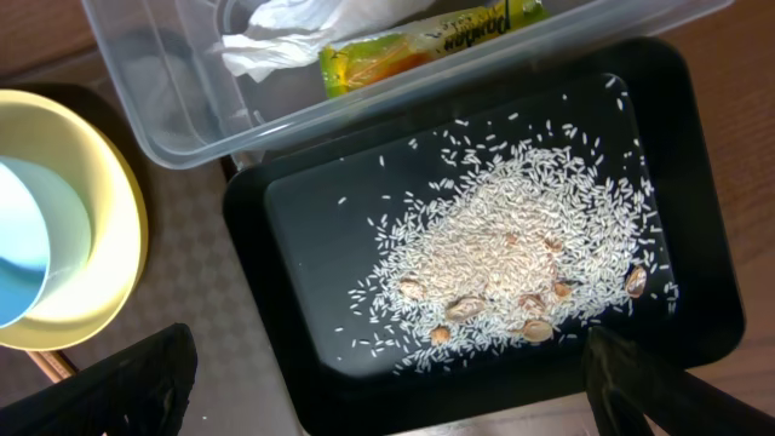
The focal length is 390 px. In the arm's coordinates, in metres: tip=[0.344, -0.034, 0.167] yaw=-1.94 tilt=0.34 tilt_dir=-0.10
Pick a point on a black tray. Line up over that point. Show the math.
Black tray: at (351, 401)
Spot straight below the gripper: (409, 241)
Error right in the picture: about -0.041 m
Error up in the picture: about -0.120 m
Picture right, in the arm's axes = (cos(yaw), sin(yaw)) = (cos(-1.94), sin(-1.94)) = (-0.361, -0.933)
Picture up, in the arm's axes = (-sin(yaw), cos(yaw)) = (0.933, -0.361)
Move = error right * picture right + error up * picture up = -0.041 * (-0.361, -0.933) + (-0.120) * (0.933, -0.361) = (-0.097, 0.082) m
New position = tip + move = (0.344, -0.034) + (-0.097, 0.082) = (0.247, 0.048) m
Length of the move = sqrt((-0.097)^2 + 0.082^2) = 0.127 m
Lined up to begin with (within 0.02 m)? 0.127 >= 0.02, so no
